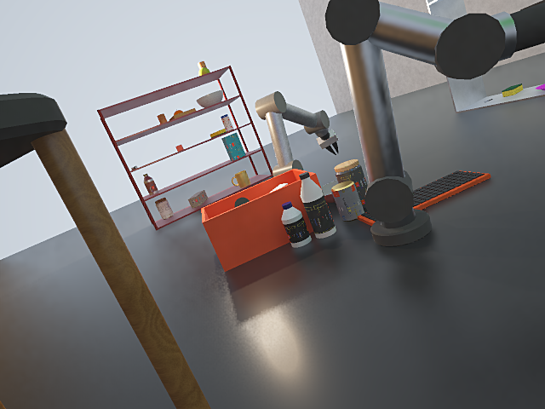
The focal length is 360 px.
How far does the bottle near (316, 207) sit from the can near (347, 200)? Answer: about 4.4 in
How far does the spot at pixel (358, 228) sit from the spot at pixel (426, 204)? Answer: about 7.6 in
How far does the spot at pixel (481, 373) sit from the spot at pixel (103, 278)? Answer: about 61.7 in
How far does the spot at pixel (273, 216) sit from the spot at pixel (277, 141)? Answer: about 16.3 in
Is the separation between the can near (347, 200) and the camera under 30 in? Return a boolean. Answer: false
